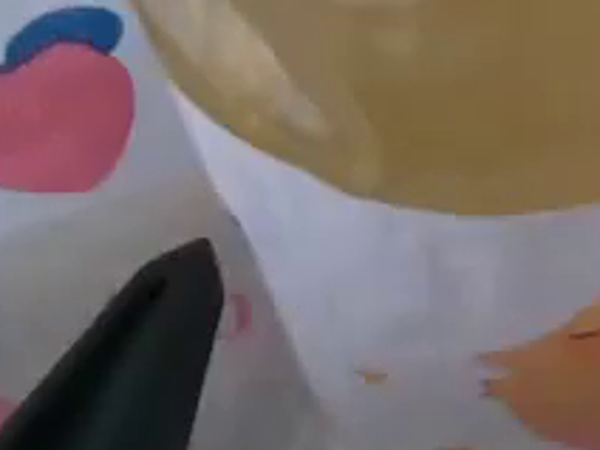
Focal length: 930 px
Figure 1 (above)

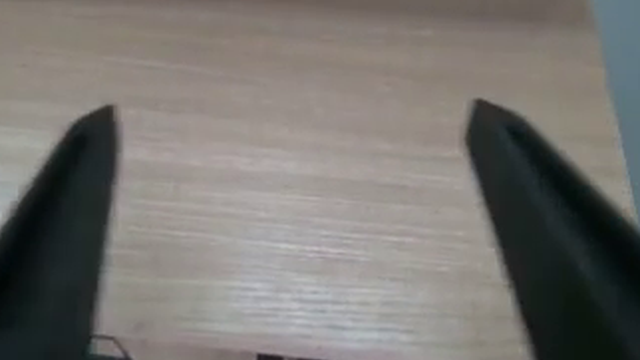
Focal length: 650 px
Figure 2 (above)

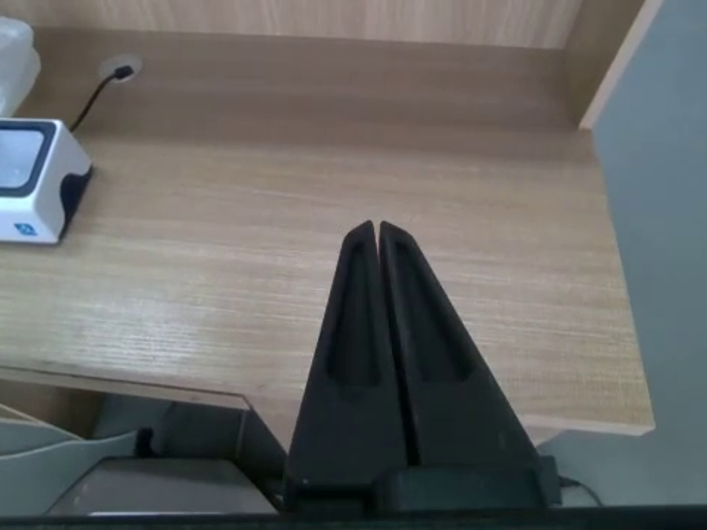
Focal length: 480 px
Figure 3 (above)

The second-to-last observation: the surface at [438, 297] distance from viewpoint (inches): 17.0
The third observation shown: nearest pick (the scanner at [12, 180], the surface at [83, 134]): scanner at [12, 180]
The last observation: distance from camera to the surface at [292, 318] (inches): 17.3
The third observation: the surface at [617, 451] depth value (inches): 42.7
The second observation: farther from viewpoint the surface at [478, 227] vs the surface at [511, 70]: surface at [511, 70]
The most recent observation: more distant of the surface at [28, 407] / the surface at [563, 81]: surface at [28, 407]
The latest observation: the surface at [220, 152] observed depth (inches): 21.4
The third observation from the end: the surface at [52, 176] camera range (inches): 5.1
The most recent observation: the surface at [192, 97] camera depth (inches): 23.4
